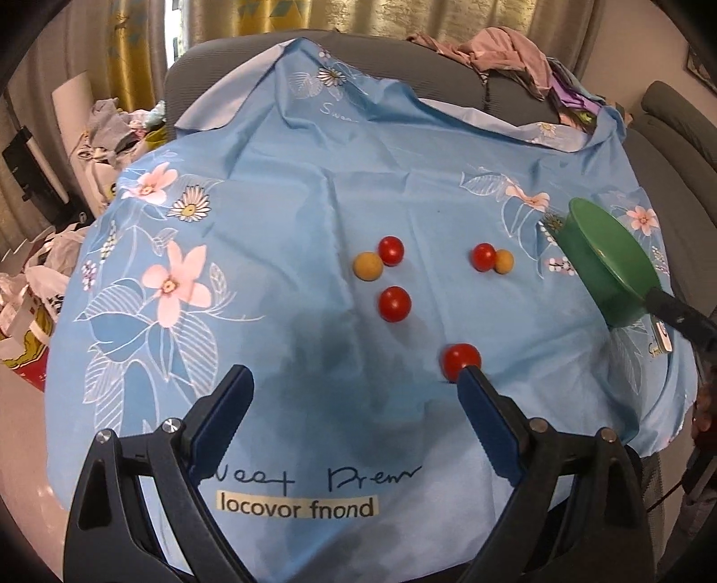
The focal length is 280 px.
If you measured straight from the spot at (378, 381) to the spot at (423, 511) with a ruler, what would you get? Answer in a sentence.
Between the spot at (378, 381) and the spot at (423, 511), the distance is 0.102m.
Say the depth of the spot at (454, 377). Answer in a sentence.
From the viewpoint of this photo, the spot at (454, 377) is 0.189m away.
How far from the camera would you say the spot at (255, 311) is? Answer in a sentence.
In camera coordinates, the spot at (255, 311) has a depth of 0.213m.
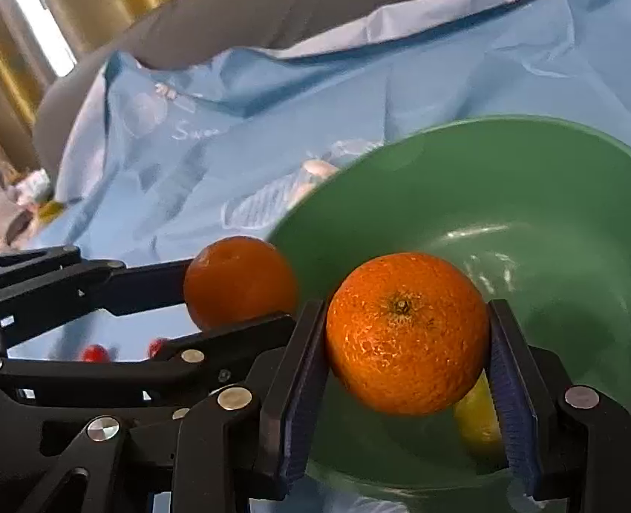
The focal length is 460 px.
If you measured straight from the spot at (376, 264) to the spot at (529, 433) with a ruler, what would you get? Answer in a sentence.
Between the spot at (376, 264) and the spot at (529, 433), the distance is 0.057m.
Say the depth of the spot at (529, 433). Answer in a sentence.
From the viewpoint of this photo, the spot at (529, 433) is 0.071m away.
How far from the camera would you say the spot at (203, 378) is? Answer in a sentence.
In camera coordinates, the spot at (203, 378) has a depth of 0.128m.
